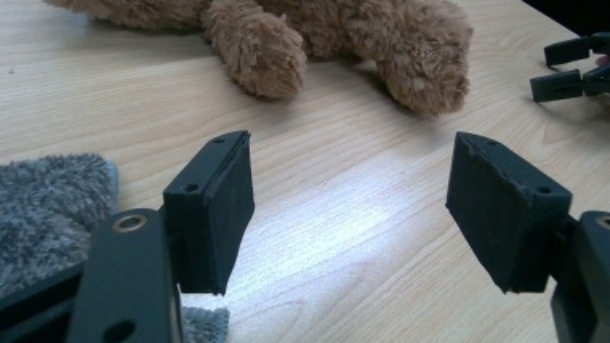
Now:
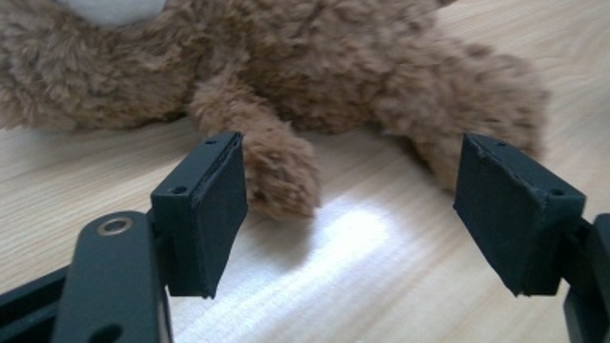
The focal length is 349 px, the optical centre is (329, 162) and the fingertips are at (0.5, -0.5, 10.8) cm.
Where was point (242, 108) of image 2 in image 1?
[250, 11]
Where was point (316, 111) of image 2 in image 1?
[304, 27]
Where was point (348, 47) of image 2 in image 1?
out of view
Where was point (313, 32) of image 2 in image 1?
out of view
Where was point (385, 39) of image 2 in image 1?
out of view
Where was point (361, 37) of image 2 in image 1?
out of view
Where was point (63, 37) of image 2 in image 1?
out of view
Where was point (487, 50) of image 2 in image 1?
out of view
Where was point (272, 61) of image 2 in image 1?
out of view
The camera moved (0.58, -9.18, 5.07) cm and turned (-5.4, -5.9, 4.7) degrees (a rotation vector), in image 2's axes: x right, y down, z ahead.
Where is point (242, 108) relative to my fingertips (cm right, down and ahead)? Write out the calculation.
Same point in image 1: (250, 11)
Lens distortion: small
Corrected for the turn = (250, 11) rotated by (5.4, 5.9, -4.7) degrees = (271, -20)
Disparity in y = -20 − 108 = -128 px
Pixels from centre = -20 − 162 = -182 px
Depth = (focal length × move down − pixels from centre × move ahead) ÷ disparity = (349 × (-9.18) − (-182) × 5.07) ÷ (-128) = (-3203.82 − (-922.74)) ÷ (-128) = -2281.08 ÷ (-128) = 17.8 cm
Right of the camera = (x − centre x) × depth ÷ focal length = (242 − 329) × 17.8 ÷ 349 = -4.4 cm
Down from the camera = (y − centre y) × depth ÷ focal length = (108 − 162) × 17.8 ÷ 349 = -2.8 cm
From the fingertips = (right, down, depth) − fingertips = (-4.4, -2.8, 17.8) − (0.5, -0.5, 10.8) = (-4.9, -2.3, 7.0) cm
Between the fingers? no
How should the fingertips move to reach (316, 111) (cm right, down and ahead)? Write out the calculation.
Same point in image 1: (304, 27)
Lens distortion: small
Corrected for the turn = (304, 27) rotated by (5.4, 5.9, -4.7) degrees = (327, -11)
Disparity in y = -11 − 111 = -122 px
Pixels from centre = -11 − 162 = -173 px
Depth = (focal length × move down − pixels from centre × move ahead) ÷ disparity = (349 × (-9.18) − (-173) × 5.07) ÷ (-122) = (-3203.82 − (-877.11)) ÷ (-122) = -2326.71 ÷ (-122) = 19.1 cm
Right of the camera = (x − centre x) × depth ÷ focal length = (316 − 329) × 19.1 ÷ 349 = -0.7 cm
Down from the camera = (y − centre y) × depth ÷ focal length = (111 − 162) × 19.1 ÷ 349 = -2.8 cm
From the fingertips = (right, down, depth) − fingertips = (-0.7, -2.8, 19.1) − (0.5, -0.5, 10.8) = (-1.2, -2.3, 8.3) cm
Between the fingers? no
